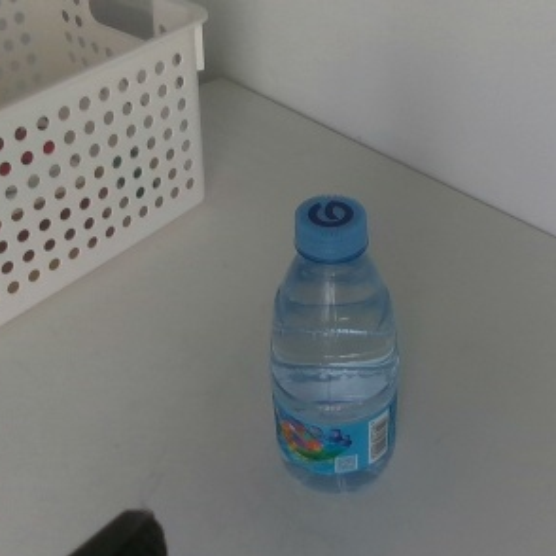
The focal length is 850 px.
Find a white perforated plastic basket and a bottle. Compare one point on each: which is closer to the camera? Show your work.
White perforated plastic basket: at (65, 101), depth: about 51.6 cm
Bottle: at (333, 314), depth: about 38.4 cm
Compare the depths: 38.4 < 51.6
Closer: bottle
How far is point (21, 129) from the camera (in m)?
0.500
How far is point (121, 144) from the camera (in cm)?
57.4
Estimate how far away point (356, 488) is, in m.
0.477
